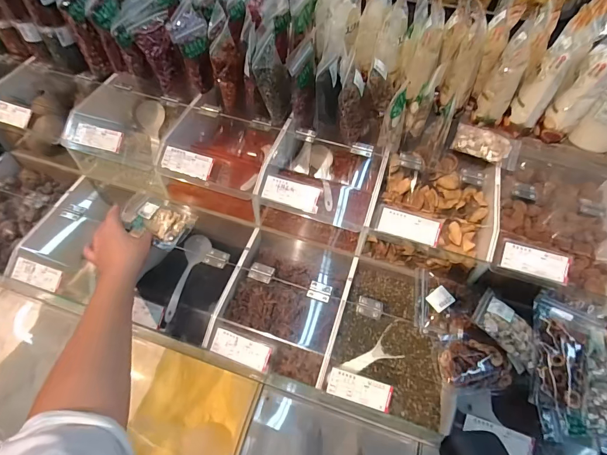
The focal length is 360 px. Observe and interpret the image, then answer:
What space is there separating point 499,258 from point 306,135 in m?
0.39

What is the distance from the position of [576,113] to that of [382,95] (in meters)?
0.34

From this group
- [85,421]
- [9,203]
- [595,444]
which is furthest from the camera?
[9,203]

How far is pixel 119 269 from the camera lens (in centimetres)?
52.9

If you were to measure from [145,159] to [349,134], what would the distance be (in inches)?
15.21

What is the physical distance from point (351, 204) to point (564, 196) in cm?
39.4

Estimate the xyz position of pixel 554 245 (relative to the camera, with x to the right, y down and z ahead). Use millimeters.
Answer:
(419, 30, 595)

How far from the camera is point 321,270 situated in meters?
0.68

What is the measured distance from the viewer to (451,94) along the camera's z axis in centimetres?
65.2

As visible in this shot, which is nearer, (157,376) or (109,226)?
(109,226)

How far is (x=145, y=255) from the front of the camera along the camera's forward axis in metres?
0.58

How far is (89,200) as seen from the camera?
767mm

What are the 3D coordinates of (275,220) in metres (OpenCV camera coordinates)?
(-0.051, -0.012, 0.657)

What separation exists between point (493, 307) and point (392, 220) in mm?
203

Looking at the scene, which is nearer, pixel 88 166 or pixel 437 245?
pixel 437 245

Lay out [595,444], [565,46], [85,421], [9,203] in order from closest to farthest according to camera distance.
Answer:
[85,421], [595,444], [565,46], [9,203]

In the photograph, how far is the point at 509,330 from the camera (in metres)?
0.53

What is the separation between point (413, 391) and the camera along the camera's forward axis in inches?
23.25

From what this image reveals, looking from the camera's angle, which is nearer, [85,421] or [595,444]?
[85,421]

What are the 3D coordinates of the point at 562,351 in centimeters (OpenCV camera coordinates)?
(37.4, 17.9, 51.3)

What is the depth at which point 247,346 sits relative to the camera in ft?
1.89

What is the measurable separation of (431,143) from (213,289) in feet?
1.51

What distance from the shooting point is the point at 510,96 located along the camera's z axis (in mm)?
637
